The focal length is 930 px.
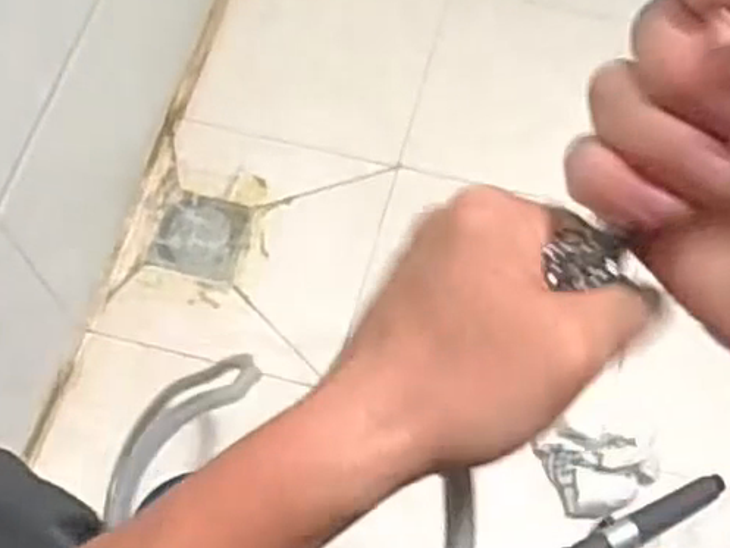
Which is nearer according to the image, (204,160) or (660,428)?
(660,428)

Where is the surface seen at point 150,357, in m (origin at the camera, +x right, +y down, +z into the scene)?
(-0.230, 0.090, 0.999)

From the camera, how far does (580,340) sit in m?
0.282

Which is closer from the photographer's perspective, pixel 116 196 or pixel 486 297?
pixel 486 297

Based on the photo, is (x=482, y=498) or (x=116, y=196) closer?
(x=482, y=498)

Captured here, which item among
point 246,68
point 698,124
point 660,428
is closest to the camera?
point 698,124

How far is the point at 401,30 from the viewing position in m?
1.210

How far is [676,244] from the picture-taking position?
30.4cm

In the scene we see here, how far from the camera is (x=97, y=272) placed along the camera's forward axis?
1.031 meters

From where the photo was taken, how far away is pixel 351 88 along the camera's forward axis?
3.795 feet

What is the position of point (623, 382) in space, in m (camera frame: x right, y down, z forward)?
(0.263, 0.111, 0.938)

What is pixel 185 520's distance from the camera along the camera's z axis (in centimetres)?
27.8

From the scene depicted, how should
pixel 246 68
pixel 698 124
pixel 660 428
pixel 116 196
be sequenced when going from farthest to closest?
pixel 246 68
pixel 116 196
pixel 660 428
pixel 698 124

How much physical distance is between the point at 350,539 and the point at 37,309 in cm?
37.0

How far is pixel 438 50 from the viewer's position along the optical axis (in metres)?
1.175

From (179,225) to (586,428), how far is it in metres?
0.506

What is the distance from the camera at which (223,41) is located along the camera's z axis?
1.190 meters

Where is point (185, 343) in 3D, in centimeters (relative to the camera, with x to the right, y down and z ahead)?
(-19.4, 7.5, 100.7)

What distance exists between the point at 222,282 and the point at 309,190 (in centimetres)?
15.1

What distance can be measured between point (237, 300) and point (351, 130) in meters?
0.254

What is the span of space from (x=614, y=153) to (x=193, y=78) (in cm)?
93.6

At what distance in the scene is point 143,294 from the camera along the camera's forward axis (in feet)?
3.378

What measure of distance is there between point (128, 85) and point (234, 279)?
24.4cm
